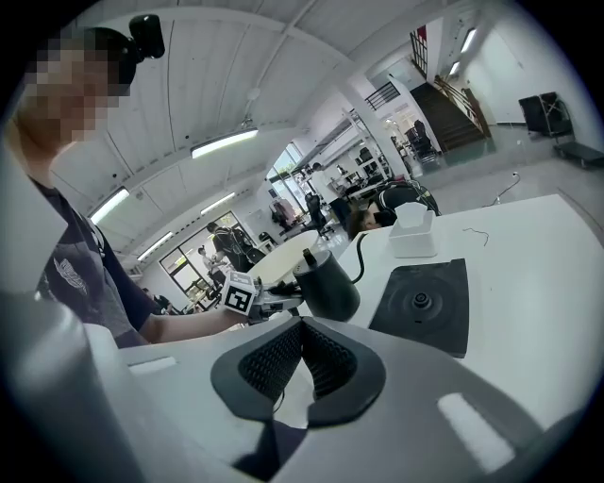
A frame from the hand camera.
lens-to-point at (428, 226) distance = 0.3 meters
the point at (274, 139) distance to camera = 3.1 meters
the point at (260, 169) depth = 4.1 meters
